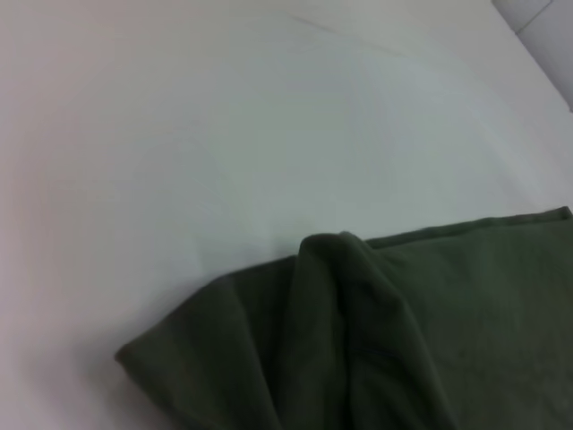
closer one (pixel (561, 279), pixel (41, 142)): pixel (41, 142)
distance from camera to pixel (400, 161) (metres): 0.422
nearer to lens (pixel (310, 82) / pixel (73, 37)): pixel (73, 37)
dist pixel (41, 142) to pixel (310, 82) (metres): 0.225
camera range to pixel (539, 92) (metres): 0.820
